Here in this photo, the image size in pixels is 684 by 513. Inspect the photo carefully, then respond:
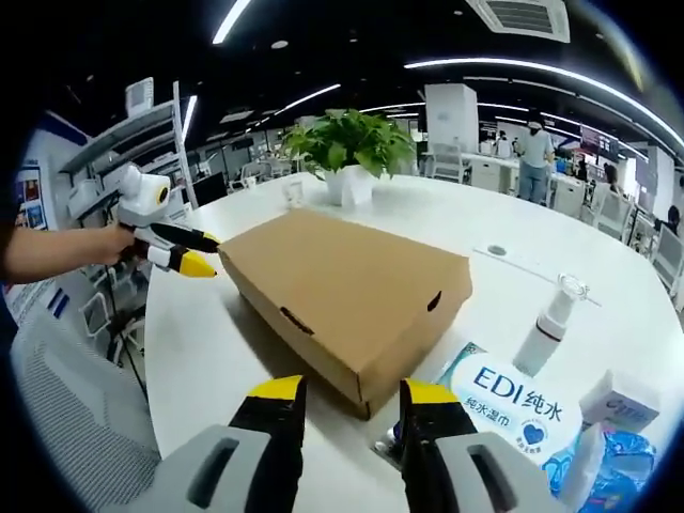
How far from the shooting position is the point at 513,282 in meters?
0.29

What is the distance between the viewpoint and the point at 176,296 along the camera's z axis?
1.149 ft

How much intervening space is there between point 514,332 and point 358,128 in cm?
58.2

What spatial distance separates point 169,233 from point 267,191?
3.185ft

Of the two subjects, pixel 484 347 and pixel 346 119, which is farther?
pixel 346 119

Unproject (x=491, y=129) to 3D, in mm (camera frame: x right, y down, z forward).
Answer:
(3603, -3813, 4170)

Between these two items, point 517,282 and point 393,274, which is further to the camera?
point 517,282

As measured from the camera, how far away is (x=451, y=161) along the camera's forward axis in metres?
2.74

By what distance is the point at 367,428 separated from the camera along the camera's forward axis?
0.525 feet

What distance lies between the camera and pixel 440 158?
283.3 centimetres

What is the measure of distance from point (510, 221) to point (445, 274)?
0.52m

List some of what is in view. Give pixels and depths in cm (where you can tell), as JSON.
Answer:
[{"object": "white pump bottle", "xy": [550, 327]}, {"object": "potted plant", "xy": [353, 144], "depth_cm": 53.4}, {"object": "small carton", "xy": [631, 406]}]

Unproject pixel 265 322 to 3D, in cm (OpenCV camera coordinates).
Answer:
(-11.6, 6.2, 28.0)

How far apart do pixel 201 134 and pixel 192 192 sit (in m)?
4.99

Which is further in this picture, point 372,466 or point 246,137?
point 246,137

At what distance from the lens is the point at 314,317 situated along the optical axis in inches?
5.61

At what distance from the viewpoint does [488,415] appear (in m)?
0.10

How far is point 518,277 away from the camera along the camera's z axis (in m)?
0.30
